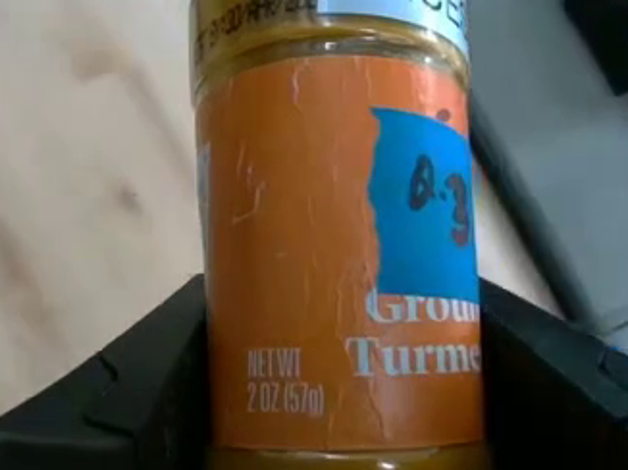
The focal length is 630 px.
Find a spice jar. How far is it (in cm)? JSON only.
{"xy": [334, 224], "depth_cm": 7.5}
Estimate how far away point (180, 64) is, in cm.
37.6
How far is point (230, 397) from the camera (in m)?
0.076
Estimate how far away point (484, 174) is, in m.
0.503
